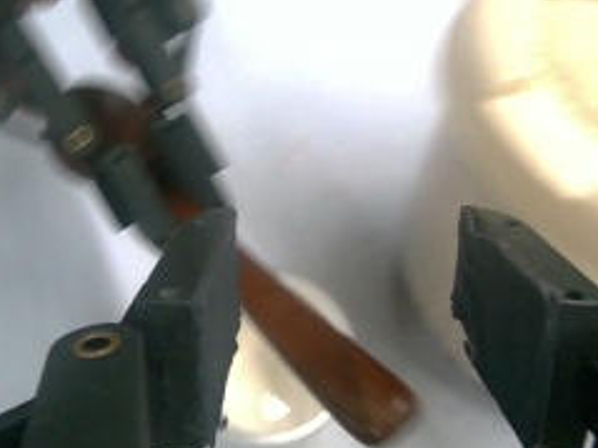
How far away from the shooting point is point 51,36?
36.9cm

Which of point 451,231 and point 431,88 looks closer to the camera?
point 451,231

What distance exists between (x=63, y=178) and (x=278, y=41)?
0.621 ft

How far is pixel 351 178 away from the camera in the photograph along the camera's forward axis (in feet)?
1.107

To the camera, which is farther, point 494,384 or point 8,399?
point 8,399

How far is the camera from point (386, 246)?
31.1 cm

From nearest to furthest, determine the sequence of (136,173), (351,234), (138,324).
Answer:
1. (138,324)
2. (136,173)
3. (351,234)

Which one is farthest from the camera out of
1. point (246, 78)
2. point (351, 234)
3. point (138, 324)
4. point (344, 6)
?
point (344, 6)

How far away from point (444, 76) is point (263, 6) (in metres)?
0.274

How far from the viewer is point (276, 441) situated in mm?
175

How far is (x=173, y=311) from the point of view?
7.2 centimetres

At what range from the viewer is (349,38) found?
1.374 ft

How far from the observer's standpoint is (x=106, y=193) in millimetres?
150

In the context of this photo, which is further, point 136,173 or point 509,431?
point 509,431

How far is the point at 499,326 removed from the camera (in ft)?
0.284

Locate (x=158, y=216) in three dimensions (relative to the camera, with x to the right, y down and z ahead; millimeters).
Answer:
(-40, -2, 154)

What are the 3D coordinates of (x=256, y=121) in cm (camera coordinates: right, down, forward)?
(-2.8, -6.7, 35.4)

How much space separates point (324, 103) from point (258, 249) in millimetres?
128

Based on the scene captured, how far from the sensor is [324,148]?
13.69 inches

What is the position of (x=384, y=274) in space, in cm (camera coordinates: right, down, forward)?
(4.7, 2.7, 30.0)

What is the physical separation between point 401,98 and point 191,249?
32.7 centimetres

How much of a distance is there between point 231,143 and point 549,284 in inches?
11.10
